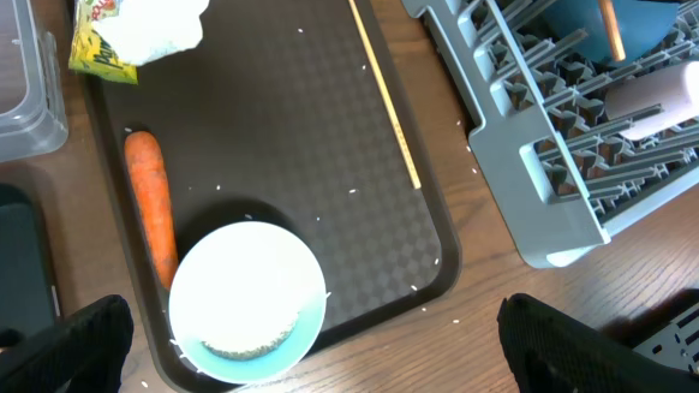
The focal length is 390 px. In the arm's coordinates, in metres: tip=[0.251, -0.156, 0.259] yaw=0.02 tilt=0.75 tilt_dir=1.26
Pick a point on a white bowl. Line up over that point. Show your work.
White bowl: pixel (249, 258)
Where the gripper would land: (228, 286)
Offset right in the image ≈ 0.015 m
Offset up in the image ≈ 0.024 m
Image right, in the arm's axes = (cos(yaw), sin(yaw)) = (cos(0.02), sin(0.02)) = (1.000, 0.020)
Image up, in the arm's axes = (-sin(yaw), cos(yaw)) = (-0.020, 1.000)
Move = offset right × image right + offset up × image up = 0.015 × (1.000, 0.020) + 0.024 × (-0.020, 1.000) = (0.015, 0.024) m
New position = tip + move = (0.251, -0.156) + (0.015, 0.024) = (0.266, -0.132) m
Length of the move = √(0.015² + 0.024²) = 0.028 m
Lined up before moving (within 0.02 m)? 0.028 ≥ 0.02, so no
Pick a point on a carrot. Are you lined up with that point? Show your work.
Carrot: pixel (142, 148)
Where the gripper would land: (228, 286)
Offset right in the image ≈ -0.078 m
Offset up in the image ≈ 0.110 m
Image right, in the arm's axes = (cos(yaw), sin(yaw)) = (cos(0.02), sin(0.02)) = (1.000, 0.020)
Image up, in the arm's axes = (-sin(yaw), cos(yaw)) = (-0.020, 1.000)
Move = offset right × image right + offset up × image up = -0.078 × (1.000, 0.020) + 0.110 × (-0.020, 1.000) = (-0.080, 0.108) m
New position = tip + move = (0.251, -0.156) + (-0.080, 0.108) = (0.171, -0.048) m
Length of the move = √((-0.080)² + 0.108²) = 0.134 m
Lined up (within 0.02 m)? 0.134 ≥ 0.02, so no
